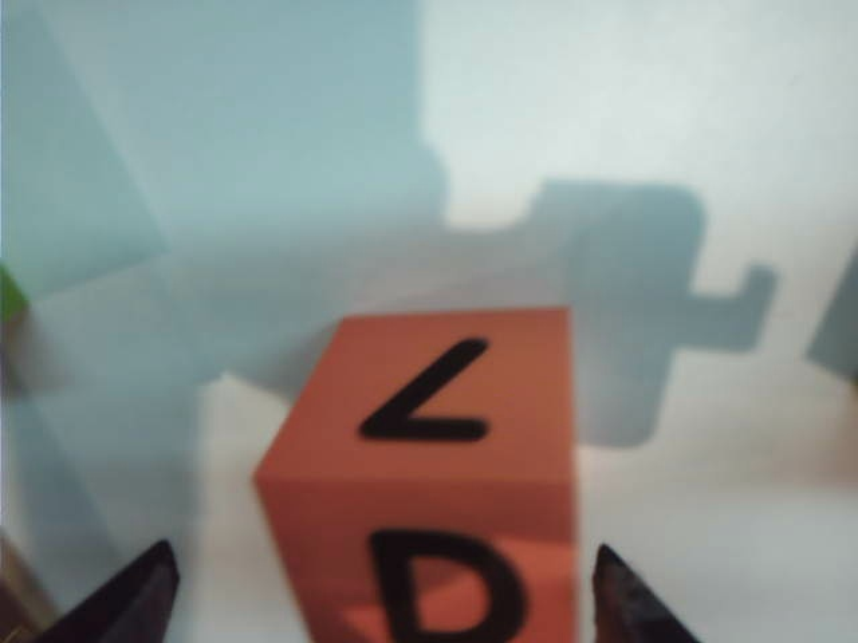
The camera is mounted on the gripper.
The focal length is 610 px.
in-hand camera vertical offset from the gripper axis to the red-orange block at column 416, row 478: 0.014m up
